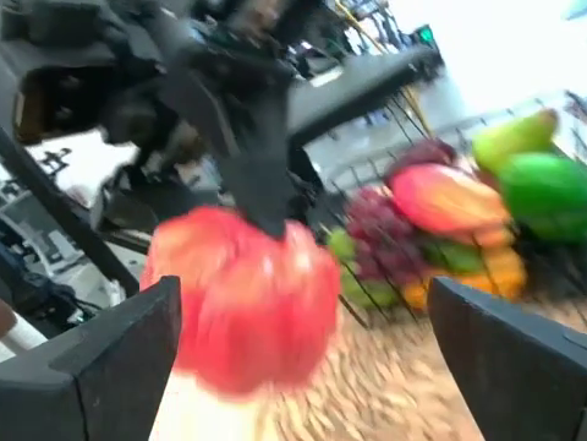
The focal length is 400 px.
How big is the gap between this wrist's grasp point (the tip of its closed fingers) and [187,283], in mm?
46

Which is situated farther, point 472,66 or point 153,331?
point 472,66

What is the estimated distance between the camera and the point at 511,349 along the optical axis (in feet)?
0.255

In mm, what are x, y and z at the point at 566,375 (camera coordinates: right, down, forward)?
(44, 25, 66)

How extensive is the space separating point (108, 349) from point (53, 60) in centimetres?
14.4

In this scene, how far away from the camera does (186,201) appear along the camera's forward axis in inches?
8.80

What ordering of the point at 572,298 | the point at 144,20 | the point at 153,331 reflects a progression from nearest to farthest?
the point at 153,331, the point at 144,20, the point at 572,298

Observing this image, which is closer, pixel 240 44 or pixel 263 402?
pixel 240 44

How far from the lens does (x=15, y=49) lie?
0.502ft

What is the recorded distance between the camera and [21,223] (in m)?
3.339

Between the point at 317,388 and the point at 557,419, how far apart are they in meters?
0.389

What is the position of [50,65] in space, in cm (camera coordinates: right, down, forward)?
(-9.9, -6.3, 15.6)

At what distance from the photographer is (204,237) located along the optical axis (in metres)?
0.144

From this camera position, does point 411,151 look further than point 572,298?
Yes

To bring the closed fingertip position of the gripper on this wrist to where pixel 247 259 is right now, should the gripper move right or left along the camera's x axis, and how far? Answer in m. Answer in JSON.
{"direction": "left", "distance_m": 0.021}

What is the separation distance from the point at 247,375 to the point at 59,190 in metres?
0.662

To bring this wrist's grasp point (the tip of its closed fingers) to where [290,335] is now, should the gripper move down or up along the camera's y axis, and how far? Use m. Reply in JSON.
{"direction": "down", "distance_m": 0.020}

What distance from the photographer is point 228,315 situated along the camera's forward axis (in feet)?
0.412

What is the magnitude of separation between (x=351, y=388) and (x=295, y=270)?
31.1 cm

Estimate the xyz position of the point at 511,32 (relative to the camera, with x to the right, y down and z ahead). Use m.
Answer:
(1.923, -1.658, 3.592)

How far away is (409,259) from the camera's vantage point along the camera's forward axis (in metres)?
0.375

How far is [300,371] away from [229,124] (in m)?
0.098

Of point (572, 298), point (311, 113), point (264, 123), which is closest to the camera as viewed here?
point (264, 123)

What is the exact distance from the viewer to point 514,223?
1.039 ft

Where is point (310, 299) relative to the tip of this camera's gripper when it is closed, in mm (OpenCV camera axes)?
(1, 8, 29)

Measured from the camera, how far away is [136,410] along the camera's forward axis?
0.253 ft

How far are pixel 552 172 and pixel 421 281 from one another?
0.473 ft
